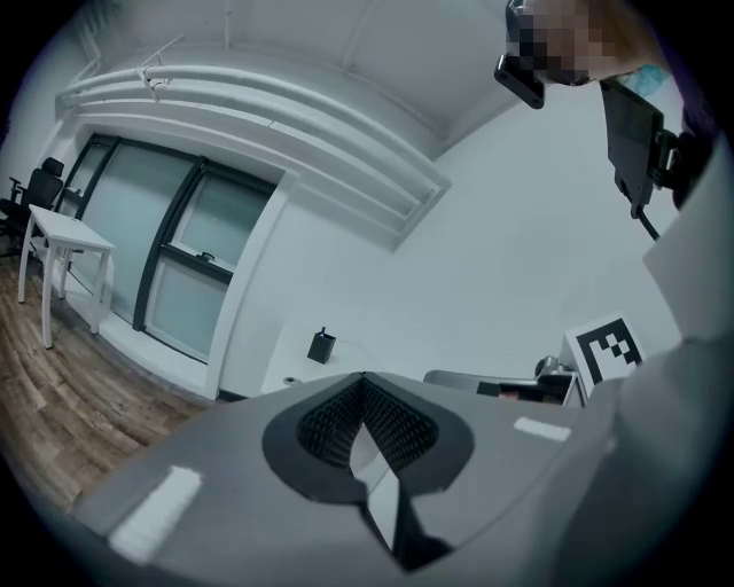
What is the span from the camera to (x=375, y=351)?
3.686 feet

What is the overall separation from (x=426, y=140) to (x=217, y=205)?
2260 mm

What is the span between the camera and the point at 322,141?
3.467ft

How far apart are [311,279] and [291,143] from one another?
3.605 ft

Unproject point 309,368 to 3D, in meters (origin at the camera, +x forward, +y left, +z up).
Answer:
(0.645, 0.229, -0.311)

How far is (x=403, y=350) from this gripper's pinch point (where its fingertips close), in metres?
0.851

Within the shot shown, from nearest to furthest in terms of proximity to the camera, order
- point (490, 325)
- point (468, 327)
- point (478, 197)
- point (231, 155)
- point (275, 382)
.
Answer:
point (275, 382), point (490, 325), point (468, 327), point (478, 197), point (231, 155)

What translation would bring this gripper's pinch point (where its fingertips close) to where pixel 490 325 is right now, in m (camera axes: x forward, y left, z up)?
(0.426, -0.436, -0.066)

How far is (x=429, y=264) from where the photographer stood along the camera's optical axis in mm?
981

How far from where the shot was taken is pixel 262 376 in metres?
1.088

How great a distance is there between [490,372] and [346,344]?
0.943 metres

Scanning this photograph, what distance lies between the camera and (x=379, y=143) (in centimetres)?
102.0

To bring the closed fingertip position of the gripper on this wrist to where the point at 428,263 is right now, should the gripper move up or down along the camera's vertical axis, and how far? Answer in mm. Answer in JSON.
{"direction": "up", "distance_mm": 225}

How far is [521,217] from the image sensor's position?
532mm

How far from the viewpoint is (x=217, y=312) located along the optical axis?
3.913ft

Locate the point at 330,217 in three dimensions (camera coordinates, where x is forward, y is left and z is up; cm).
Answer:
(125.2, 26.9, 57.2)

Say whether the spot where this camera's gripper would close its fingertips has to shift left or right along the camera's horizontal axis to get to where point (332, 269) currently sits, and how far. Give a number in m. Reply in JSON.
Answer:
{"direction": "left", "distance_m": 0.261}

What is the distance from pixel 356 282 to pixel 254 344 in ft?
2.891

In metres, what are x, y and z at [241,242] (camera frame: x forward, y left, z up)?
(1.272, 1.069, 0.424)

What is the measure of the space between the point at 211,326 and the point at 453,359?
174.7 cm

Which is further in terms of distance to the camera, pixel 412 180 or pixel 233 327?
pixel 412 180

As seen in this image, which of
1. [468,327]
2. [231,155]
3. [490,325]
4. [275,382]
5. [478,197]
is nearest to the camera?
[275,382]

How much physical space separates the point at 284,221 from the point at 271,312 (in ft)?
2.145

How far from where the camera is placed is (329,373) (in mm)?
685

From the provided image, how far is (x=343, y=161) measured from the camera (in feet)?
3.739

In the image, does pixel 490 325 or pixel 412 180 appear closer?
pixel 490 325
